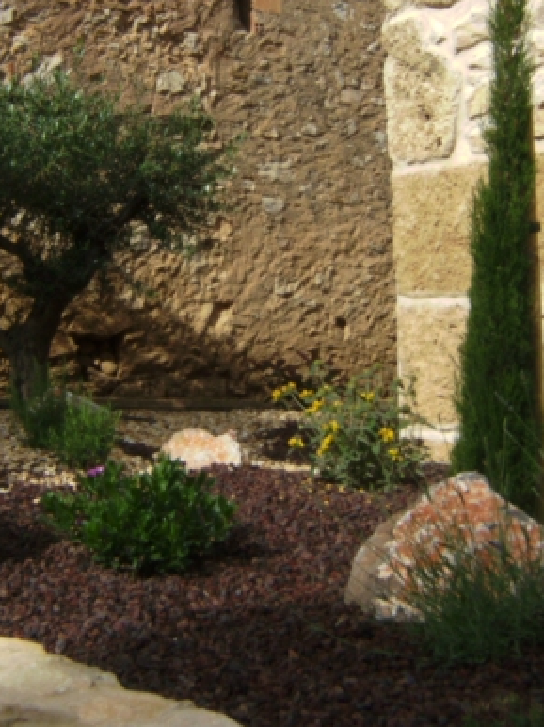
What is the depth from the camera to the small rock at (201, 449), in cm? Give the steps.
Opposite edges: (160, 450), (243, 450)
Actual size across the line of sight ≈ 34.6 cm
Apparent size = 243 − 160 = 83 px
Focal length ≈ 1230 px
Depth = focal length × actual size ÷ apparent size = 1230 × 34.6 ÷ 83 = 512.7 cm
